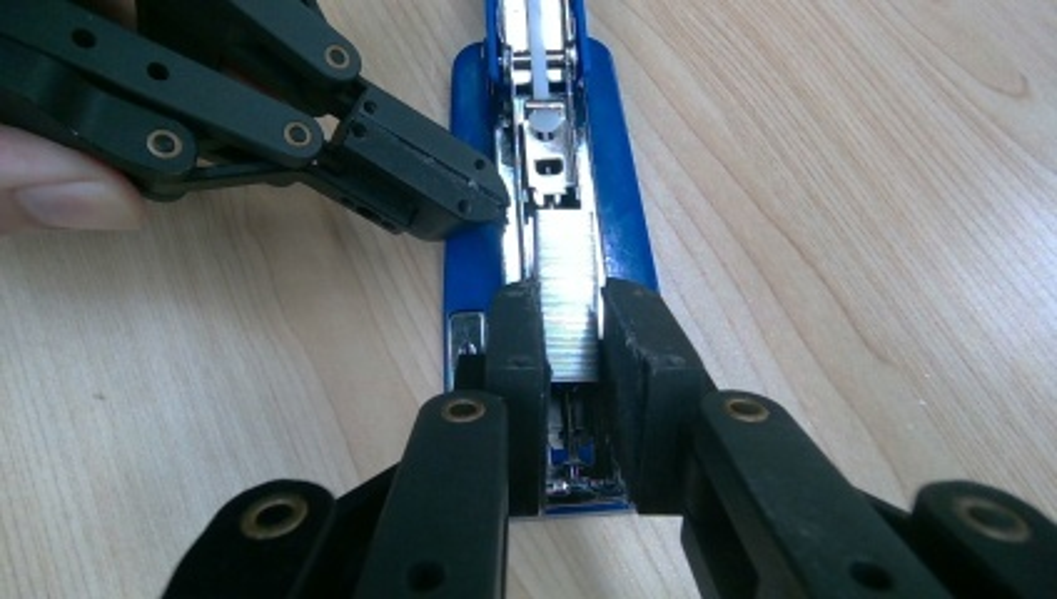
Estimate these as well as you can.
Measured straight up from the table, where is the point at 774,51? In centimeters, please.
0.0 centimetres
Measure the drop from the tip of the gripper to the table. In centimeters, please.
3.6 centimetres
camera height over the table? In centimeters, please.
14.6 centimetres
